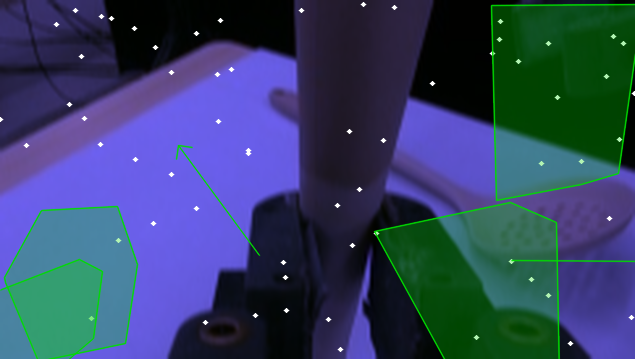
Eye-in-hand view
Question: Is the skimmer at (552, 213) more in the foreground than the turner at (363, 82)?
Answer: nope

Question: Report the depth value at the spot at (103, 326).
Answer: About 335 mm.

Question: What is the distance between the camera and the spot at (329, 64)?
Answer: Somewhere near 65 mm.

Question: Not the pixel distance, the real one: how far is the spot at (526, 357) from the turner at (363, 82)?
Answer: Roughly 36 mm.

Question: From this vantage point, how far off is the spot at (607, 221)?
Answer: The camera is 358 mm from the spot at (607, 221).

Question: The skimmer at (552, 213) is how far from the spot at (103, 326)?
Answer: ~301 mm

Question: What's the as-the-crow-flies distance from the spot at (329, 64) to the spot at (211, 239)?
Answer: Roughly 345 mm in a straight line.

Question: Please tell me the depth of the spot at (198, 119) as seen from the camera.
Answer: 520 mm or so.

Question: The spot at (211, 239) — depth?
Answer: Approximately 397 mm.

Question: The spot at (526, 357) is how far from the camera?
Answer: About 64 mm.

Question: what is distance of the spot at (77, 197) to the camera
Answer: Somewhere near 429 mm.

